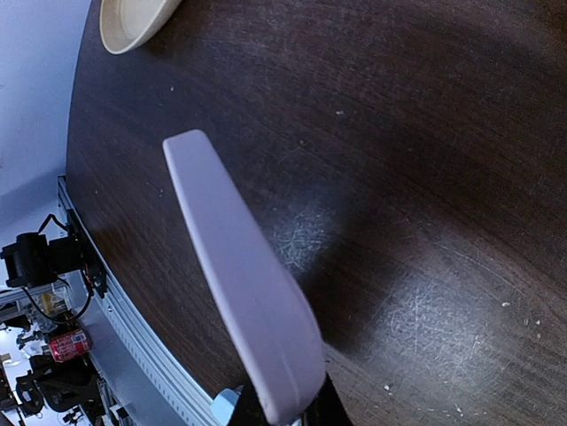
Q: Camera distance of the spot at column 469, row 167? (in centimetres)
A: 11.8cm
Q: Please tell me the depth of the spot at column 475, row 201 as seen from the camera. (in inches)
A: 4.7in
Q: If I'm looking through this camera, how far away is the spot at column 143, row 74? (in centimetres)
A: 26.0cm
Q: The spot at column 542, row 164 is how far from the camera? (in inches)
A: 3.8in
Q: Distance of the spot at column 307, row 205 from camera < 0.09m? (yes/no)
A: no
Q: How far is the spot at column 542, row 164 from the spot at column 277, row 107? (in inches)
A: 5.8in
